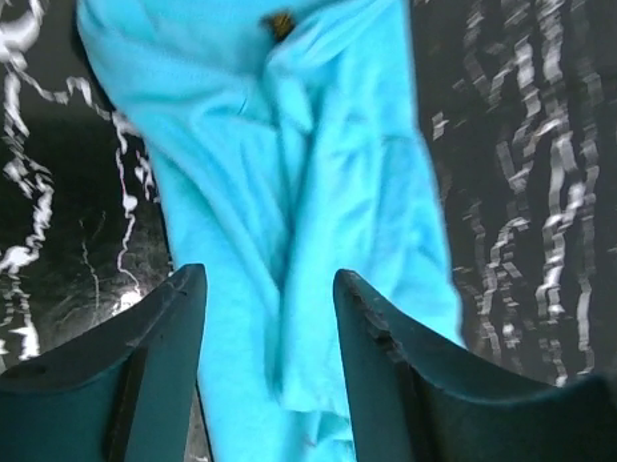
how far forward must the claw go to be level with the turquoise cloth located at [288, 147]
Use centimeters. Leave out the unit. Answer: 13.4
